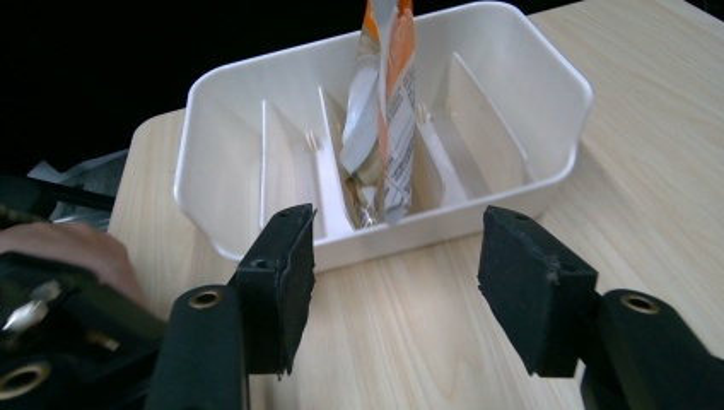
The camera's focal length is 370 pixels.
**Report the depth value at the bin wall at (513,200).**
about 22.1 centimeters

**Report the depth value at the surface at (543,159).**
about 24.6 centimeters

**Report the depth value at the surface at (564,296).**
about 7.3 centimeters

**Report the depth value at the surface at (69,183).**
about 139.7 centimeters

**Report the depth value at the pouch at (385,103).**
about 20.7 centimeters

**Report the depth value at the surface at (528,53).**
about 24.7 centimeters

